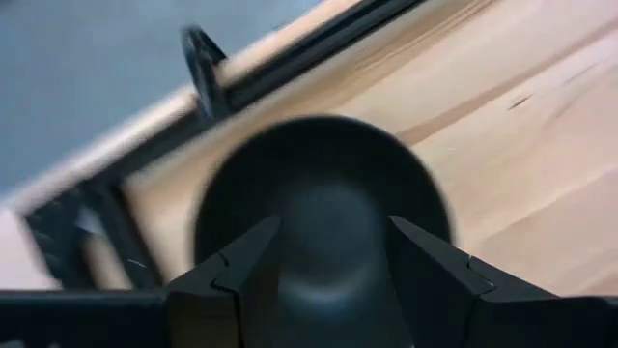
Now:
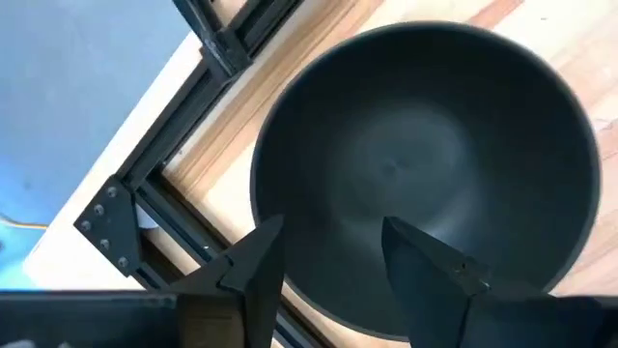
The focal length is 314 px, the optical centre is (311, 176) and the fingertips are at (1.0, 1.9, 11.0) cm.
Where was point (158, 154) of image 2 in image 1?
[123, 168]
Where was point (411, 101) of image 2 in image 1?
[344, 177]
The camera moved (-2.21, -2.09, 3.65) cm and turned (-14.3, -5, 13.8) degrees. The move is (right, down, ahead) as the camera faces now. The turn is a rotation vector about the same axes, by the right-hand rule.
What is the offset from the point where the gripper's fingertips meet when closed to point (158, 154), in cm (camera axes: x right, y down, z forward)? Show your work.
In image 1: (123, 168)
Lens distortion: small
With the camera's turn undone = (123, 168) rotated by (14.3, 5, -13.8) degrees = (149, 132)
Disparity in y = 132 - 154 = -22 px
Pixels from centre = 132 - 176 = -44 px
Depth = (focal length * move down - pixels from centre * move ahead) / disparity = (314 * (-2.09) - (-44) * 3.65) / (-22) = (-656.26 - (-160.6)) / (-22) = -495.66 / (-22) = 22.5 cm
Right of the camera = (x - centre x) * depth / focal length = (158 - 311) * 22.5 / 314 = -11.0 cm
Down from the camera = (y - centre y) * depth / focal length = (154 - 176) * 22.5 / 314 = -1.6 cm
Offset = (right, down, depth) - fingertips = (-11.0, -1.6, 22.5) - (1.0, 1.9, 11.0) = (-12.0, -3.5, 11.5) cm
Between the fingers? no
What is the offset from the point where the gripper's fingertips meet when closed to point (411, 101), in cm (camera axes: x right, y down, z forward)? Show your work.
In image 1: (344, 177)
Lens distortion: small
With the camera's turn undone = (344, 177) rotated by (14.3, 5, -13.8) degrees = (363, 85)
Disparity in x = 363 - 411 = -48 px
Pixels from centre = 363 - 311 = 52 px
Depth = (focal length * move right - pixels from centre * move ahead) / disparity = (314 * (-2.21) - 52 * 3.65) / (-48) = (-693.94 - 189.8) / (-48) = -883.74 / (-48) = 18.4 cm
Right of the camera = (x - centre x) * depth / focal length = (411 - 311) * 18.4 / 314 = 5.9 cm
Down from the camera = (y - centre y) * depth / focal length = (101 - 176) * 18.4 / 314 = -4.4 cm
Offset = (right, down, depth) - fingertips = (5.9, -4.4, 18.4) - (1.0, 1.9, 11.0) = (4.9, -6.3, 7.4) cm
Between the fingers? no
